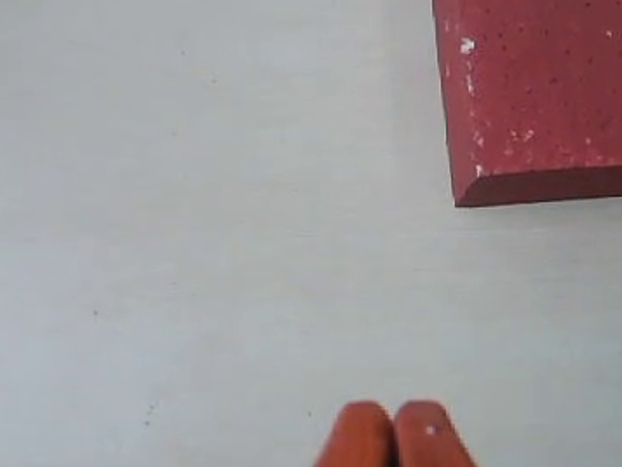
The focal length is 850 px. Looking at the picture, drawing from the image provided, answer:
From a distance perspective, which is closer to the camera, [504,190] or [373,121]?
[504,190]

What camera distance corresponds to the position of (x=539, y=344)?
0.312 meters

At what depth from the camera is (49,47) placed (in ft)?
1.096

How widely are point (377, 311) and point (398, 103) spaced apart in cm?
8.1

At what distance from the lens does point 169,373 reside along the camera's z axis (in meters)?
0.310

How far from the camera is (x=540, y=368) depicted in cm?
31.0

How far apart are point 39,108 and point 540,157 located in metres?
0.184

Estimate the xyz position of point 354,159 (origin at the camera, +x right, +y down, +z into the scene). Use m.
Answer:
(0.017, -0.028, 0.326)

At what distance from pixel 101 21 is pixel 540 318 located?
0.200 metres

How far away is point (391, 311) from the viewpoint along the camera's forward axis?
0.314m

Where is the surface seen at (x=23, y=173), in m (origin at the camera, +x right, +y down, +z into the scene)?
(-0.104, -0.022, 0.324)

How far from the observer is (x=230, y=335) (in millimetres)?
313

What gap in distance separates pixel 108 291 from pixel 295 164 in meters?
0.082

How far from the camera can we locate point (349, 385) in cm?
30.9

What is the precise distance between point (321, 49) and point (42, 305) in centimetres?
14.0

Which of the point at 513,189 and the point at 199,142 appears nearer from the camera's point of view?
the point at 513,189

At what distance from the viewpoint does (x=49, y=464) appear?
304 mm

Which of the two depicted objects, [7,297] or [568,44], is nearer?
[568,44]

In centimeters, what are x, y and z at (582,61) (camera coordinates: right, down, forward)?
(9.1, -5.7, 28.1)

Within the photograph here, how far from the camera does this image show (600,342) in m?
0.312

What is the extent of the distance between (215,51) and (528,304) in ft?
0.503
